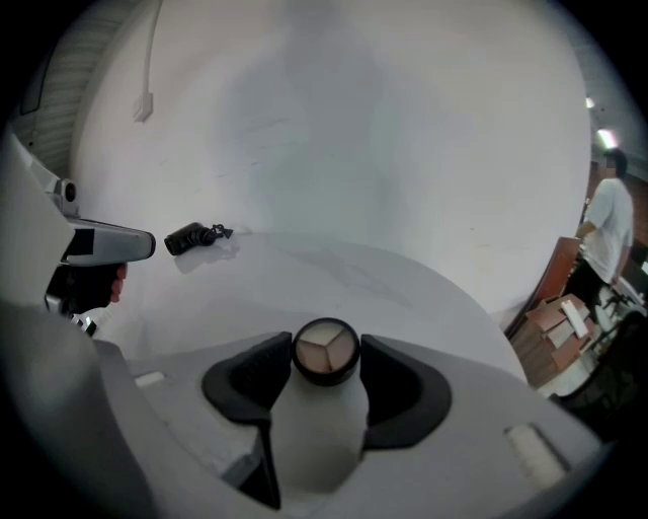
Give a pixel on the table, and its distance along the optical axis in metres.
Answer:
(294,287), 0.198 metres

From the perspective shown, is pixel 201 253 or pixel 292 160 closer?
pixel 292 160

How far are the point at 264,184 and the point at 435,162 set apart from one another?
0.424m

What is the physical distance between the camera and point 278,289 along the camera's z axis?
19.9 cm

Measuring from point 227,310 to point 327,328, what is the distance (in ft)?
0.471

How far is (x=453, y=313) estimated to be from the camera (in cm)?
12.5

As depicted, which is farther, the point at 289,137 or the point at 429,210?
the point at 429,210

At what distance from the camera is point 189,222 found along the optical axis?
43.0 cm

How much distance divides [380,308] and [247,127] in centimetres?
46.7

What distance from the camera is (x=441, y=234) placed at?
1.194ft

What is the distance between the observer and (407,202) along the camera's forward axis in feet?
1.104

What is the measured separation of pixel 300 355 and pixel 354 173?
1.172 ft

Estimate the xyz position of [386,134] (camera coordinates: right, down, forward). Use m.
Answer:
(0.132, -0.276, 0.266)

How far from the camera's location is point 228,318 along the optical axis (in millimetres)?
159

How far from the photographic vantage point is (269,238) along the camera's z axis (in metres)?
0.370

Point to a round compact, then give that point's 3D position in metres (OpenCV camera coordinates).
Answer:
[324,352], at (-0.001, 0.064, 0.096)

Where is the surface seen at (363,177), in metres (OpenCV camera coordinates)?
(0.087, -0.190, 0.322)

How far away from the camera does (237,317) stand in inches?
6.31

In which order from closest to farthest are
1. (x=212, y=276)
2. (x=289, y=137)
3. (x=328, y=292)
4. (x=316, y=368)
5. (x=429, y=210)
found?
(x=316, y=368) → (x=328, y=292) → (x=212, y=276) → (x=289, y=137) → (x=429, y=210)
